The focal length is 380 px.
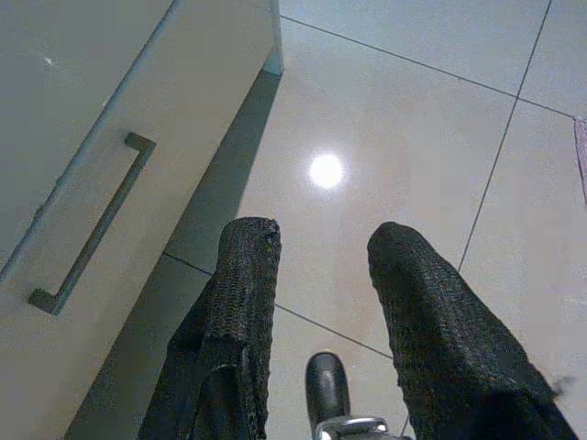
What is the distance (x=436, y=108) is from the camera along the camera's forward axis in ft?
2.598

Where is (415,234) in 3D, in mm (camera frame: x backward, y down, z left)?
(-88, 4, -28)

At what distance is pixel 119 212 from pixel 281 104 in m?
0.480

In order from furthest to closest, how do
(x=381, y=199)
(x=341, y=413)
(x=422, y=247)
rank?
(x=381, y=199), (x=341, y=413), (x=422, y=247)

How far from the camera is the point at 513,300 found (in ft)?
2.243

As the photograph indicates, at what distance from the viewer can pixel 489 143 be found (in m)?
0.768

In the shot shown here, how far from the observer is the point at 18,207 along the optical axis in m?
0.282

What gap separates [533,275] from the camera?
0.694m

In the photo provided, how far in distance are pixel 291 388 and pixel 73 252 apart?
0.437 m

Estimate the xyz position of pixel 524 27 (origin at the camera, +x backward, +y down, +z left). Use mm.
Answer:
(-837, -432, -512)

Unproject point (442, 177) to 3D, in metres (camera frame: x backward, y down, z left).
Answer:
(-0.749, -0.084, -0.292)

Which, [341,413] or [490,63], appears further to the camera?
[490,63]

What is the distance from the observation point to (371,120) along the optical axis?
785 millimetres

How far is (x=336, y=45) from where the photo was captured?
0.834 metres

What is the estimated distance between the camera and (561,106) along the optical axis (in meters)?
0.788

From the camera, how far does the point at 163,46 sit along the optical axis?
367 mm

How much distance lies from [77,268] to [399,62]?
2.454 feet

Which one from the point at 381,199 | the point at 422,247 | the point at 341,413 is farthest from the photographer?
the point at 381,199

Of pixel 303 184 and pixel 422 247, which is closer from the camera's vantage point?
pixel 422 247

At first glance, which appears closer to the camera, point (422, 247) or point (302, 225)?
point (422, 247)

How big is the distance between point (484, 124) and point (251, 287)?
0.843 m

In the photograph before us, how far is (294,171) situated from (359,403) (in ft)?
1.454

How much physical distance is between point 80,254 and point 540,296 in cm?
74.2
